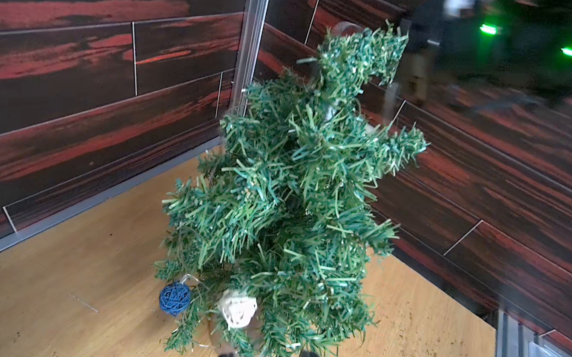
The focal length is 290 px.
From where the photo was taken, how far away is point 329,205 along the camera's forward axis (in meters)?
0.213

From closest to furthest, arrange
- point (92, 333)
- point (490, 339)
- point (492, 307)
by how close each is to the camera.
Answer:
point (92, 333), point (490, 339), point (492, 307)

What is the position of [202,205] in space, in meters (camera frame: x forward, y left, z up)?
(0.201, 0.060, -0.019)

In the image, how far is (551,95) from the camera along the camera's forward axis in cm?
25.9

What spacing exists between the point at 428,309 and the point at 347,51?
1.726 feet

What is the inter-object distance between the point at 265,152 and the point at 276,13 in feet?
1.687

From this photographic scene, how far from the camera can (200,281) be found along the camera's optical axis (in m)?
0.273

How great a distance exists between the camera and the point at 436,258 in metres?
0.636

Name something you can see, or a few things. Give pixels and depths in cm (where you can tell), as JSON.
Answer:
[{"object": "ball strand", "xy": [175, 298]}, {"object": "small tree", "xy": [291, 212], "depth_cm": 23.0}]

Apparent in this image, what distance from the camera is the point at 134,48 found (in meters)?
0.445

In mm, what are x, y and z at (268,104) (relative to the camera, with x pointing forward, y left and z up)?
(224, 14, 52)

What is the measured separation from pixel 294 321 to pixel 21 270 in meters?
0.407

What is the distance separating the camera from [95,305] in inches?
14.45

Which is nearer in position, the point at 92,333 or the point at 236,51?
the point at 92,333

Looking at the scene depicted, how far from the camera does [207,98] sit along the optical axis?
2.159 feet

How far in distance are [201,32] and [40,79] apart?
11.27 inches

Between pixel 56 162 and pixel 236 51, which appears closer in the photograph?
pixel 56 162

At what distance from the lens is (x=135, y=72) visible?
46.6cm
